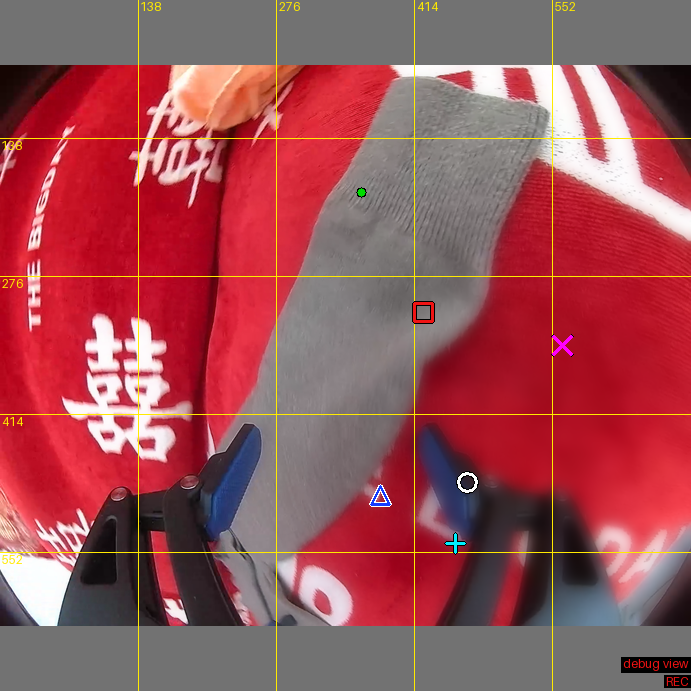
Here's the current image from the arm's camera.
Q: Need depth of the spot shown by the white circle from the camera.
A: The camera is 7.1 cm from the spot shown by the white circle.
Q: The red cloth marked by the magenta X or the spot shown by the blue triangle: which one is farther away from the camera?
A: That's the spot shown by the blue triangle.
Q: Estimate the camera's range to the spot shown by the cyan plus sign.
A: I'd estimate 10.0 cm.
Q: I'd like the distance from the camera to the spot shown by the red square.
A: That's 10.9 cm.
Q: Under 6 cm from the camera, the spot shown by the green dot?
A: No
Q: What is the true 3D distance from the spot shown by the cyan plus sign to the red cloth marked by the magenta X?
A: Somewhere around 10.2 cm.
